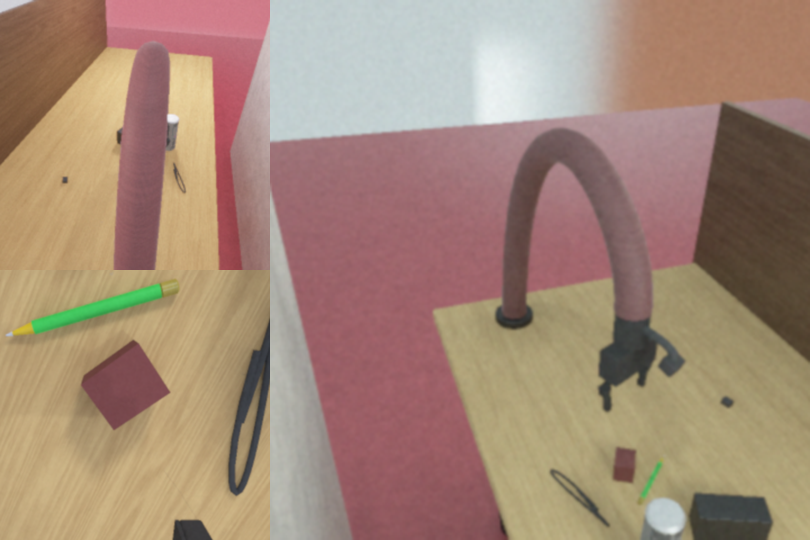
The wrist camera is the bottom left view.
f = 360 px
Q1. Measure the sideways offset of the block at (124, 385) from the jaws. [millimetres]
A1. right 25 mm

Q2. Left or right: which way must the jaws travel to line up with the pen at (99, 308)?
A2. right

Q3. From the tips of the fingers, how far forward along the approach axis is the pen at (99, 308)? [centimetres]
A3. 12.6 cm

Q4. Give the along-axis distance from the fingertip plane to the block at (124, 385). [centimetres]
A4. 9.7 cm

